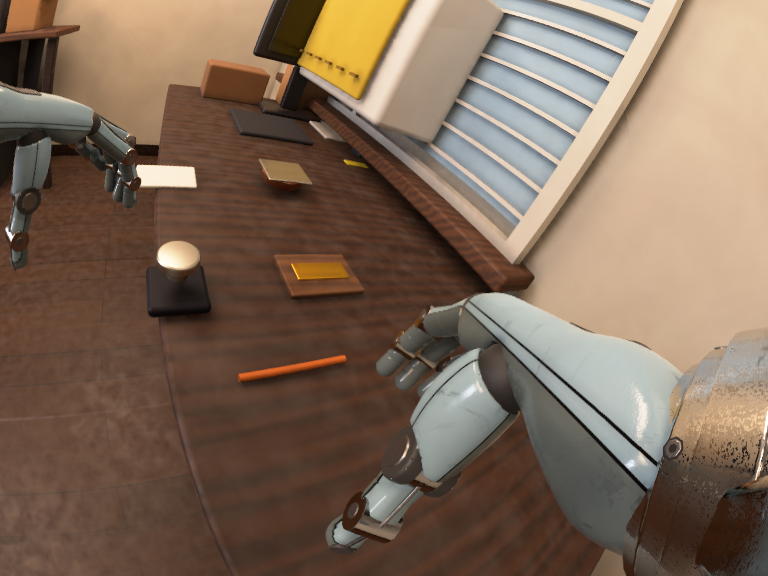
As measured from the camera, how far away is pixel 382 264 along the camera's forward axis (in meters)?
0.691

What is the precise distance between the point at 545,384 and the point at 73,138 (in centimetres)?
30.8

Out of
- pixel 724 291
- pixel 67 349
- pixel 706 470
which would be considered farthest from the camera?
pixel 67 349

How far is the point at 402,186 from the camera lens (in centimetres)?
93.2

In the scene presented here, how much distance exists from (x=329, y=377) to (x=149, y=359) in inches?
39.16

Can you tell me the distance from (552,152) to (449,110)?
0.363 metres

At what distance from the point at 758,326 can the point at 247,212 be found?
1.085m

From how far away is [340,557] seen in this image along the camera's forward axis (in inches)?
10.01

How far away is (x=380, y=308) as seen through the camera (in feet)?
1.902

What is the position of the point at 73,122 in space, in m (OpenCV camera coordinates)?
(-0.223, -0.119, 0.145)

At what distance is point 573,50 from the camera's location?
59.2cm

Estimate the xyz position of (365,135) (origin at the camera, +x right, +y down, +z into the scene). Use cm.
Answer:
(-6.8, -55.7, 113.8)

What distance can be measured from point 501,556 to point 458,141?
0.976 metres

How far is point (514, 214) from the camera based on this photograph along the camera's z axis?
0.777 metres

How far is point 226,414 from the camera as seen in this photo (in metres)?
0.322

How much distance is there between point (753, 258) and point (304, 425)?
861 mm

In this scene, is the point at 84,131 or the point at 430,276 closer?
the point at 84,131

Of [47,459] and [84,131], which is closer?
[84,131]

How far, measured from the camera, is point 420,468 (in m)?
0.104

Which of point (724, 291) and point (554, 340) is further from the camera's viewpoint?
point (724, 291)

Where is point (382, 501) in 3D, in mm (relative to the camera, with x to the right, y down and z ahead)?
(-1, 81, 110)

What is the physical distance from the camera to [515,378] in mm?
88

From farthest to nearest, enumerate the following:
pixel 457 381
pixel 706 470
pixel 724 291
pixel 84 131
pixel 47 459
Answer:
pixel 47 459
pixel 724 291
pixel 84 131
pixel 457 381
pixel 706 470
